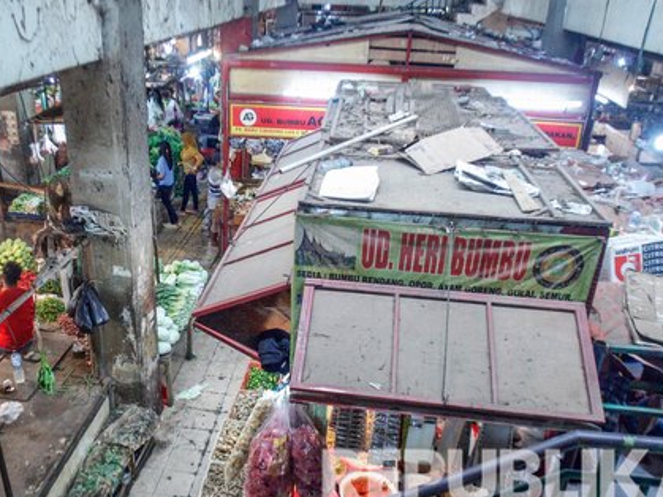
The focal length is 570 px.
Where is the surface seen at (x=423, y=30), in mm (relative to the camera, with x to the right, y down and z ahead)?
(1624, -4025, 10940)

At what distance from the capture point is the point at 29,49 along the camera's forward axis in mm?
4406

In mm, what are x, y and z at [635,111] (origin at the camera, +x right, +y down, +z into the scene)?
(8235, -3767, 17006)

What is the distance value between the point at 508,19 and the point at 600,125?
14.1 feet

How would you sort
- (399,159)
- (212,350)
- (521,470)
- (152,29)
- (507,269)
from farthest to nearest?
(212,350)
(152,29)
(399,159)
(507,269)
(521,470)

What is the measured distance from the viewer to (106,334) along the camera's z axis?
7243 mm

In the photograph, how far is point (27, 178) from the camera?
14.0 meters

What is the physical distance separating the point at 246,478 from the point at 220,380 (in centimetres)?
422

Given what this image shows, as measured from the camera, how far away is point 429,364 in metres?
3.84

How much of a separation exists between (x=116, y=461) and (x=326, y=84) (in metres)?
7.14

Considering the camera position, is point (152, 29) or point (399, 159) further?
point (152, 29)

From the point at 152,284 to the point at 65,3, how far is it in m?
3.84

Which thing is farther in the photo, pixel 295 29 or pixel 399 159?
pixel 295 29

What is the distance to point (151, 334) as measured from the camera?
7.67 m

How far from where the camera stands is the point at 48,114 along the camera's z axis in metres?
10.6

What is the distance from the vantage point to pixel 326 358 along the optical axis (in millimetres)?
3836

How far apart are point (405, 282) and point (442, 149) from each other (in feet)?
5.35

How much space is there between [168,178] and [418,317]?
10414 mm

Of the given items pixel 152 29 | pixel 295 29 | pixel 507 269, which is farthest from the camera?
pixel 295 29

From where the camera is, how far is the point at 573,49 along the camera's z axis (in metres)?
12.6

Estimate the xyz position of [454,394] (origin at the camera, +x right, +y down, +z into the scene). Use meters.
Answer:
(0.74, 0.91, 3.64)

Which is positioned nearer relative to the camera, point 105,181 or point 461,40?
point 105,181

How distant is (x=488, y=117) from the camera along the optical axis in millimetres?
7401
